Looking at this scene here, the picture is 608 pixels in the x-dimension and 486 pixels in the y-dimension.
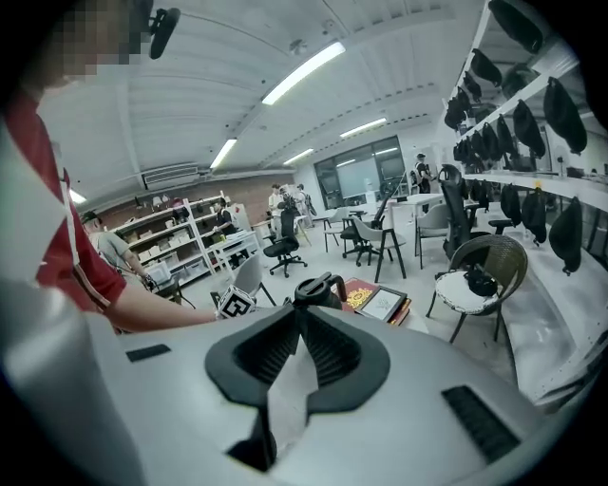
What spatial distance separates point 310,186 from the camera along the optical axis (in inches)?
206.87

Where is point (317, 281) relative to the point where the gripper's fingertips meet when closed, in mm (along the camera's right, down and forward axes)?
(43, 65, 257)

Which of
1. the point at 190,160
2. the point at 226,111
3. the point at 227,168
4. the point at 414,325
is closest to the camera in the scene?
the point at 414,325

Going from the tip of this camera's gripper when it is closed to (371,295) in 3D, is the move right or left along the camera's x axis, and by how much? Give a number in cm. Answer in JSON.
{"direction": "right", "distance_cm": 25.1}

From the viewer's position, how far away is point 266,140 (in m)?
3.26

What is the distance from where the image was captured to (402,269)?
4.627 ft

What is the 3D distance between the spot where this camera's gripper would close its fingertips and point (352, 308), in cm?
43.6

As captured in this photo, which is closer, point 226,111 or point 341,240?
point 226,111

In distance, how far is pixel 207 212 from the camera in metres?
3.42

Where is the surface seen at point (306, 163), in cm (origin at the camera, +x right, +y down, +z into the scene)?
(9.1, -279.6, 514.9)

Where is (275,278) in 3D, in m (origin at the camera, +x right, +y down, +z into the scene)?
(-0.474, 0.714, 2.340)

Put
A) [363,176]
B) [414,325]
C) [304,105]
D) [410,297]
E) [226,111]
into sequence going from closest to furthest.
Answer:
[414,325]
[410,297]
[226,111]
[304,105]
[363,176]

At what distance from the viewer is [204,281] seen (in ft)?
9.47

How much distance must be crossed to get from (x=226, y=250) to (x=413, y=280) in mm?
3054

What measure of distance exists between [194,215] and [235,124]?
2.40 metres

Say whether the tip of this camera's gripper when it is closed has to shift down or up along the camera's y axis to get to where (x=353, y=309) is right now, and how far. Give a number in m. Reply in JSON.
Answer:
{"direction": "down", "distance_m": 0.199}

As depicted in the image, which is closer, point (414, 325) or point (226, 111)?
point (414, 325)

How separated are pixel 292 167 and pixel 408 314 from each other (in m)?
5.78

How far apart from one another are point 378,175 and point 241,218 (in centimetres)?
471.6

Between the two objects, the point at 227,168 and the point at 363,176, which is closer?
the point at 227,168

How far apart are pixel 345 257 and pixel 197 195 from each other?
4212 mm

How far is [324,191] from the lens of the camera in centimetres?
528.4

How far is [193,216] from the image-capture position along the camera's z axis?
3109 mm

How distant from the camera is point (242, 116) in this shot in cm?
201.1

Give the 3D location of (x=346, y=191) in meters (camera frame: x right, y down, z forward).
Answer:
(1.560, -1.672, 5.042)

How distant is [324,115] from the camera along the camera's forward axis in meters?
2.69

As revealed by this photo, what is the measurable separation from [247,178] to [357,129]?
3.70 metres
